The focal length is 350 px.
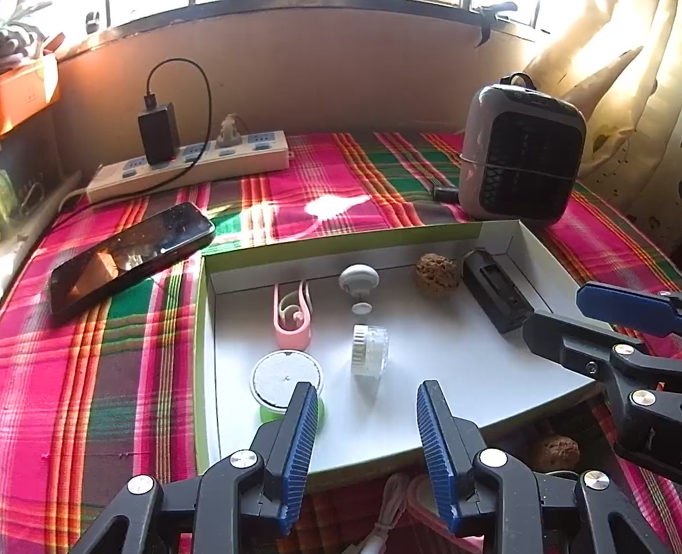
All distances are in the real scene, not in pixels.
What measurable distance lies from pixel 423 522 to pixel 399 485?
0.03 meters

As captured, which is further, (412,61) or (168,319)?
(412,61)

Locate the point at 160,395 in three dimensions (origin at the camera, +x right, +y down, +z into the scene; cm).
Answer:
(-10.8, 6.7, 17.9)

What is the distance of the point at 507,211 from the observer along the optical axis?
0.30 m

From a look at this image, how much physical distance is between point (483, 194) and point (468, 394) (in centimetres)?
18.7

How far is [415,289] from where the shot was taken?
0.799ft

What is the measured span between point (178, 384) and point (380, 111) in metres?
0.49

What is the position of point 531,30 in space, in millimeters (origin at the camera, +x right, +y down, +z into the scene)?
(316, -439, 433)

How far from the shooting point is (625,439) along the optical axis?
2.45 inches

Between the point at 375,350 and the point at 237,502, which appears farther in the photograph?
the point at 375,350

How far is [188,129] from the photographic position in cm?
47.3

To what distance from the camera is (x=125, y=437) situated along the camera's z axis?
0.16 m

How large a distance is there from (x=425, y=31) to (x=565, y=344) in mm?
520

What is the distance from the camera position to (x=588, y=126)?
510 millimetres

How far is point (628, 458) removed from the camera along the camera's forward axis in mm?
60

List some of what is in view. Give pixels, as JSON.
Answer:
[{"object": "white cable", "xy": [368, 552]}]

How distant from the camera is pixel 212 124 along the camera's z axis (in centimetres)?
48.0

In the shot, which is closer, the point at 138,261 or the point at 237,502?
the point at 237,502
